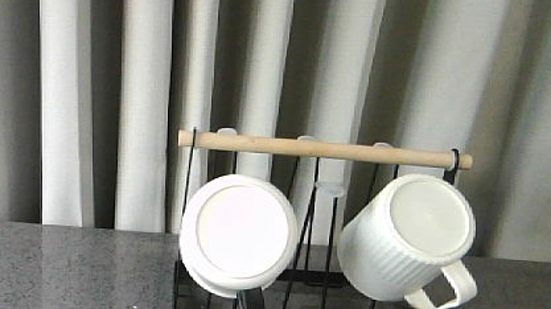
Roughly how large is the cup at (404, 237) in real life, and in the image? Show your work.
True size ≈ 10.0 cm
Endpoints: (370, 202), (466, 300)
Size in the image = sqrt((466 - 370)^2 + (300 - 202)^2) = 137 px
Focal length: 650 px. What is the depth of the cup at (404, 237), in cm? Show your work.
Depth = focal length * true size / size in the image = 650 * 10.0 / 137 = 47.4 cm
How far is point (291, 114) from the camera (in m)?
0.71
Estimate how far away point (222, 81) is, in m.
0.68
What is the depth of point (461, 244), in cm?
48.5
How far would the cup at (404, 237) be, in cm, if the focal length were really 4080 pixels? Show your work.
Depth = focal length * true size / size in the image = 4080 * 10.0 / 137 = 297.8 cm
